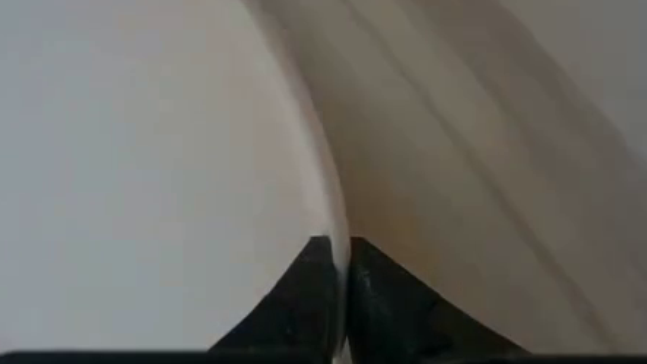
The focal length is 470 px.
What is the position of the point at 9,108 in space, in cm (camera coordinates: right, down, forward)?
(-9.8, -2.3, 14.2)

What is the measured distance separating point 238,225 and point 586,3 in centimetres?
16.1

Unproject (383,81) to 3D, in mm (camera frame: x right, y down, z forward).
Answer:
(27, -45, 213)

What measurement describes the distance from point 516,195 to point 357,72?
0.285 feet

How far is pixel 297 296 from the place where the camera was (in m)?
0.075

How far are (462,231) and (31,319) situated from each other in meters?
0.167

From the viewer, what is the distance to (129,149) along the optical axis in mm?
137

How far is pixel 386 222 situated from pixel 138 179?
0.370 feet

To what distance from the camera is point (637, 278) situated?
182mm

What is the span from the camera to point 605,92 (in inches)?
7.31

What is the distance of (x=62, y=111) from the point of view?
138 millimetres

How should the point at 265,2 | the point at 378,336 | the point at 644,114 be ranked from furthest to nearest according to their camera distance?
1. the point at 265,2
2. the point at 644,114
3. the point at 378,336

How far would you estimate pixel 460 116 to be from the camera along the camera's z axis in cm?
20.3

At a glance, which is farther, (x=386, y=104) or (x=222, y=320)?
(x=386, y=104)

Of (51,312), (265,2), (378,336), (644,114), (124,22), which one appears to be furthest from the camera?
(265,2)

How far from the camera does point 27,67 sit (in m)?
0.136

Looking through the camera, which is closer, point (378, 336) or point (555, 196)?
point (378, 336)

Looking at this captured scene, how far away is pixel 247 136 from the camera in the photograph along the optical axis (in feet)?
0.408

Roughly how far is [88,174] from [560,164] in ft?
0.568

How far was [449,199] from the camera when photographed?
204mm

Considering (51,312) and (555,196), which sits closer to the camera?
(51,312)

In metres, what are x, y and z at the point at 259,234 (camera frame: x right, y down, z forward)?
(-0.018, 0.014, 0.128)

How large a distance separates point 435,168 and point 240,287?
0.355 feet
